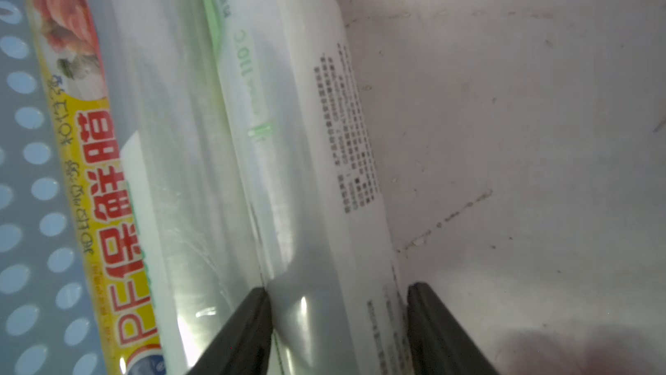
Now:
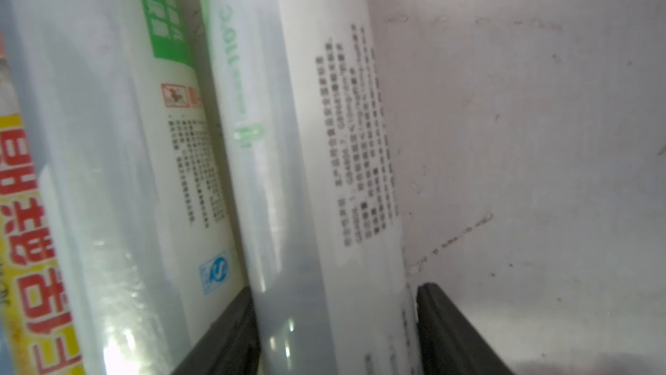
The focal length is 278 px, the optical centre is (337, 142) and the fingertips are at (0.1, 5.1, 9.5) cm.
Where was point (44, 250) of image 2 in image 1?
[119, 208]
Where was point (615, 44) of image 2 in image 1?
[607, 29]
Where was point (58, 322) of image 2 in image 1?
[129, 268]
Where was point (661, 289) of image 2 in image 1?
[659, 262]
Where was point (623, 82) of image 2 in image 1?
[615, 64]
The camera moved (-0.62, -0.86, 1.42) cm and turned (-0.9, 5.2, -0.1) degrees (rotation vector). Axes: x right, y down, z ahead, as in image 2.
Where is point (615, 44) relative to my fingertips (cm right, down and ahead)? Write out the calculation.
Match in image 1: (607, 29)
Lens distortion: small
Corrected for the turn = (607, 29) rotated by (0.9, -5.2, 0.1) degrees = (563, 33)
Disparity in x = 563 − 615 = -52 px
Pixels from centre = 563 − 337 = 226 px
Depth = (focal length × move right − pixels from centre × move ahead) ÷ disparity = (278 × (-0.62) − 226 × 1.42) ÷ (-52) = (-172.36 − 320.92) ÷ (-52) = -493.28 ÷ (-52) = 9.5 cm
Right of the camera ≈ 9.6 cm
Down from the camera ≈ -3.1 cm
From the fingertips = (right, down, depth) − fingertips = (9.6, -3.1, 9.5) − (0.1, 5.1, 9.5) = (9.5, -8.2, 0.0) cm
Would closing now pinch that exact spot? no
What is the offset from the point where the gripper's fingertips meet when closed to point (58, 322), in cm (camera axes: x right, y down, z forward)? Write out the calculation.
Match in image 1: (129, 268)
Lens distortion: small
Corrected for the turn = (129, 268) rotated by (0.9, -5.2, 0.1) degrees = (88, 272)
Disparity in y = 272 − 322 = -50 px
Pixels from centre = 272 − 142 = 130 px
Depth = (focal length × move down − pixels from centre × move ahead) ÷ disparity = (278 × (-0.86) − 130 × 1.42) ÷ (-50) = (-239.08 − 184.6) ÷ (-50) = -423.68 ÷ (-50) = 8.5 cm
Right of the camera ≈ -8.6 cm
Down from the camera ≈ 5.2 cm
From the fingertips = (right, down, depth) − fingertips = (-8.6, 5.2, 8.5) − (0.1, 5.1, 9.5) = (-8.7, 0.1, -1.0) cm
Would closing now pinch that exact spot? no
